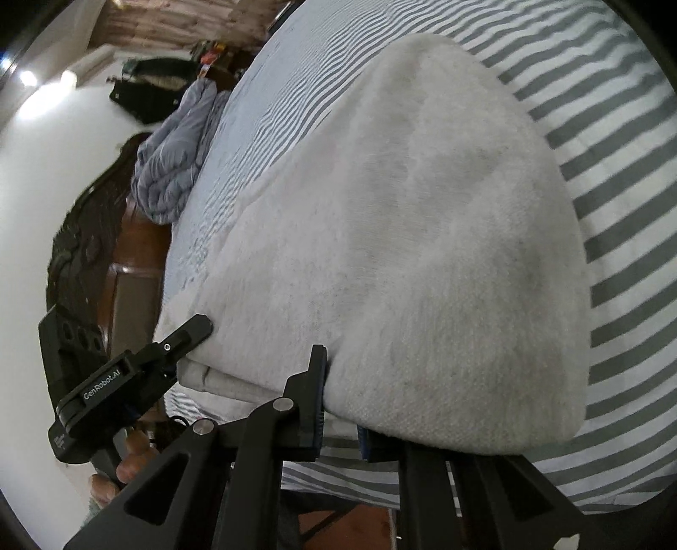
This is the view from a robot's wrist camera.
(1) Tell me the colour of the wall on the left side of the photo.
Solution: The wall is white.
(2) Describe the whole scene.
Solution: A light grey piece of fabric is spread on a bed with a striped sheet, and black grippers are at its near edge. A hand holds the gripper on the left. Behind it are a carved dark headboard, a bunched-up blanket and a white wall with bright lights.
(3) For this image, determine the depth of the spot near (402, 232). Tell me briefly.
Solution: Maybe 122 millimeters.
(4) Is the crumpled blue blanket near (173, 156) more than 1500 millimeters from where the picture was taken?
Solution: no
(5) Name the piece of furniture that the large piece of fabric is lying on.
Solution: A bed
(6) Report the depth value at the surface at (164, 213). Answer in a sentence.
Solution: It's about 1072 millimeters away.
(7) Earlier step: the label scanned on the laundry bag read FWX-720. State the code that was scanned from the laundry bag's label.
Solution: FWX-720
